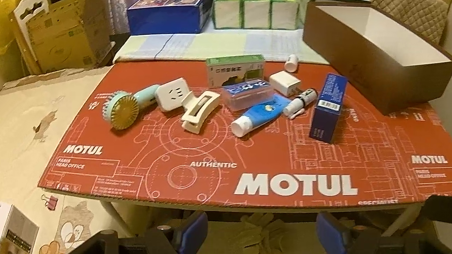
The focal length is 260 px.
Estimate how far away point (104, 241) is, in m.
0.077
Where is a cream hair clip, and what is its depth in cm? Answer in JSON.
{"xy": [200, 110], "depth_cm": 41.3}
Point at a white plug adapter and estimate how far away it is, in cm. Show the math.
Location: (172, 93)
Edges: (156, 102), (189, 88)
Size in the image = √((189 − 156)² + (102 − 88)²) = 36 px
Actual size ≈ 6.2 cm
Distance from the camera = focal length × actual size / size in the image = 260 × 6.2 / 36 = 44.8 cm
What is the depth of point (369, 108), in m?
0.491
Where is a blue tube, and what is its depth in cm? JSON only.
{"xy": [260, 116], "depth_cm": 42.9}
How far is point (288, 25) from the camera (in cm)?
70.3
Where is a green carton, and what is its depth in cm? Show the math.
Location: (236, 69)
Edges: (206, 73), (264, 67)
Size in the image = √((264 − 206)² + (73 − 67)²) = 58 px
Actual size ≈ 11.2 cm
Distance from the camera = focal length × actual size / size in the image = 260 × 11.2 / 58 = 50.2 cm
